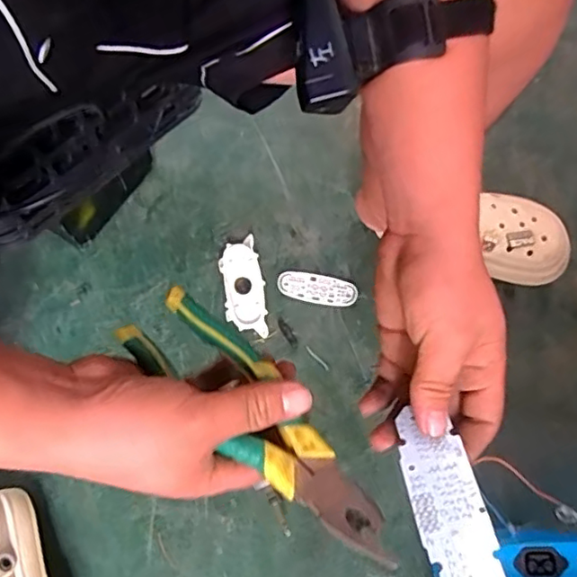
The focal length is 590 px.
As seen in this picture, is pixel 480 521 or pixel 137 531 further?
pixel 137 531

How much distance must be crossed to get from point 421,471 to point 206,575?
532mm

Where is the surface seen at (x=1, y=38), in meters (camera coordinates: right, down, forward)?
(-0.154, -0.134, 0.326)

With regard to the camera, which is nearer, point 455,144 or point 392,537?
point 455,144

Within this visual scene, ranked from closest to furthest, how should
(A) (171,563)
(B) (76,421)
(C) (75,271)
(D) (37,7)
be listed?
(B) (76,421)
(D) (37,7)
(A) (171,563)
(C) (75,271)

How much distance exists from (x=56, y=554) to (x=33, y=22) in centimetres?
66.8

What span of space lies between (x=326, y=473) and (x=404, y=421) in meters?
0.058

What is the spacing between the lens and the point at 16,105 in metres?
0.404

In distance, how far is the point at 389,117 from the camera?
1.122ft

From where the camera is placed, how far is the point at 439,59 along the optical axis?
32.7 centimetres

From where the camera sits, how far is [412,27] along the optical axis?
0.322 m

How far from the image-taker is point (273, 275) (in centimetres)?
87.4

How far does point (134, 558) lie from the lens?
2.505 feet

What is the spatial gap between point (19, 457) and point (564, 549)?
1.574ft

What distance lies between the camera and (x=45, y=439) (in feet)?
0.938

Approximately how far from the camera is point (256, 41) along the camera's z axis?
446 mm

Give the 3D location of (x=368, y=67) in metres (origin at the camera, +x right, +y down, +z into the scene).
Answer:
(0.046, -0.127, 0.341)

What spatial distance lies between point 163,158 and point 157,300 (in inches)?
9.14

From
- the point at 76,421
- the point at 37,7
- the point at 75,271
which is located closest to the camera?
the point at 76,421

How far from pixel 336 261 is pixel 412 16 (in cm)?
56.3

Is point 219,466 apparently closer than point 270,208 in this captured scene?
Yes

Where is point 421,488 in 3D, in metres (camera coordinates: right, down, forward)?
(0.073, 0.109, 0.319)

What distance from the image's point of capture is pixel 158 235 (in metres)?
0.900
